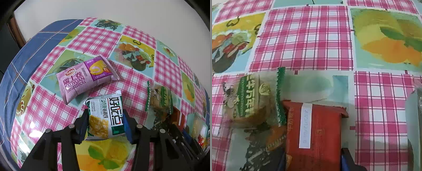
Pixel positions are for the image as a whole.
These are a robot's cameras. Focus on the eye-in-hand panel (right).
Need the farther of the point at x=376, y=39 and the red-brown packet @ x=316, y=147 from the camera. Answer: The point at x=376, y=39.
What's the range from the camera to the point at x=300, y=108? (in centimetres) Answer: 12.3 cm.
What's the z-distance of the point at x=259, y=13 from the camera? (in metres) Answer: 0.241 m.
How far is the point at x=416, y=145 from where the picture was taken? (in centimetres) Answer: 9.8 cm.
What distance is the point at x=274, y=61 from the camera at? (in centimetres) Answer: 18.7 cm.
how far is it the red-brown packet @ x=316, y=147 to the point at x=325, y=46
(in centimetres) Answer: 12.1 cm.
